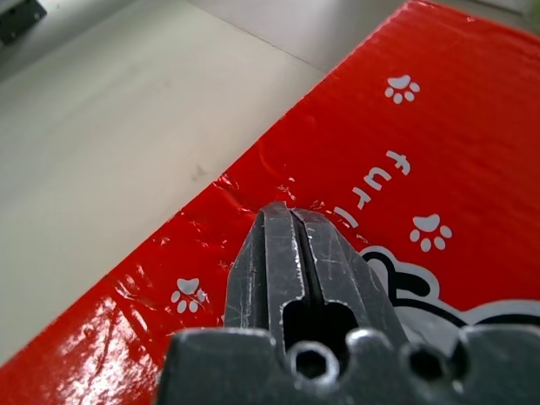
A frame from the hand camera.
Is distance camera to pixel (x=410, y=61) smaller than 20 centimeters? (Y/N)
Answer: Y
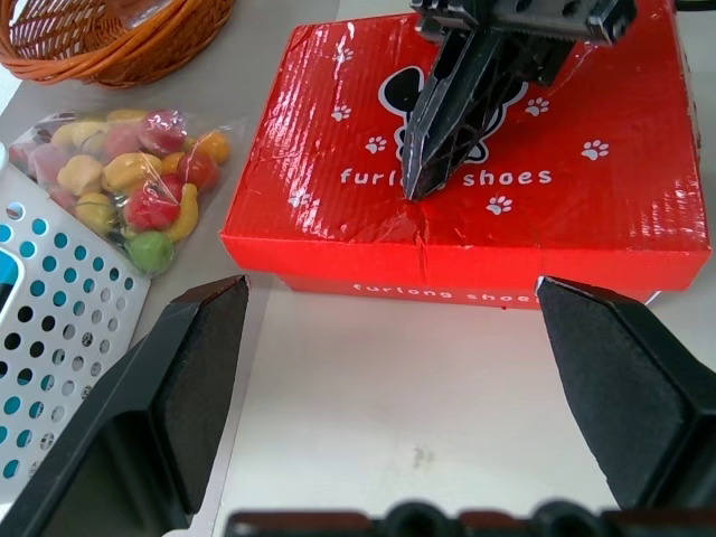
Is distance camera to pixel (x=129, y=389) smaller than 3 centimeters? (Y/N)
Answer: N
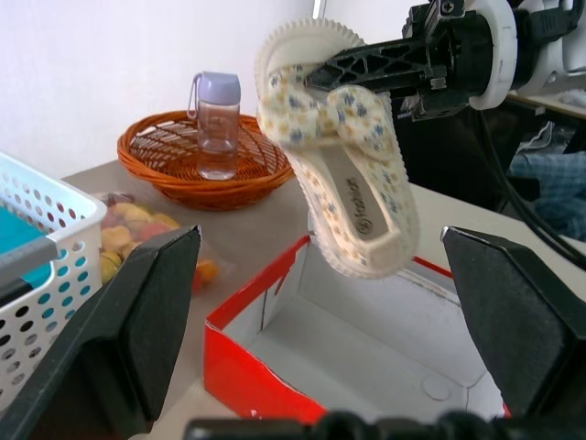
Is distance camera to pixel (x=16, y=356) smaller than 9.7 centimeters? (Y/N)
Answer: N
